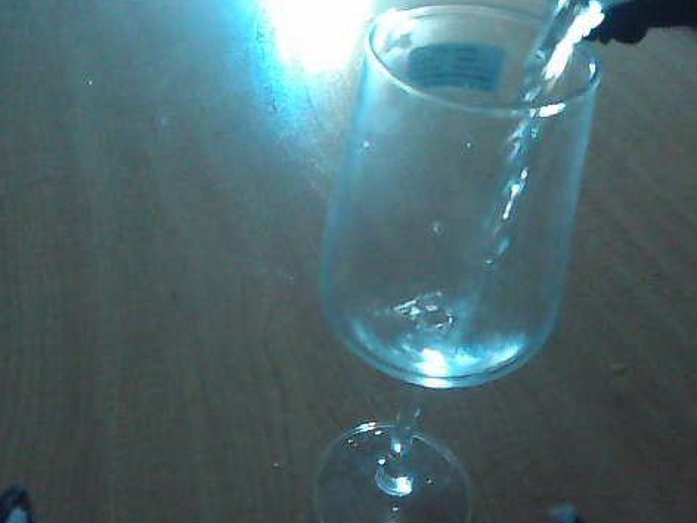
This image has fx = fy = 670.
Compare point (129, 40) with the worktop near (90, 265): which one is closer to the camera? The worktop near (90, 265).
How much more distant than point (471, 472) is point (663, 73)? 31.1 cm.
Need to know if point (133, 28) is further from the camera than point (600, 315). Yes.
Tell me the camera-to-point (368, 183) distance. 17.9 cm.
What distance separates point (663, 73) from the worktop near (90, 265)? 54.5 cm.
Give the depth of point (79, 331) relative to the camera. 38.2 cm.
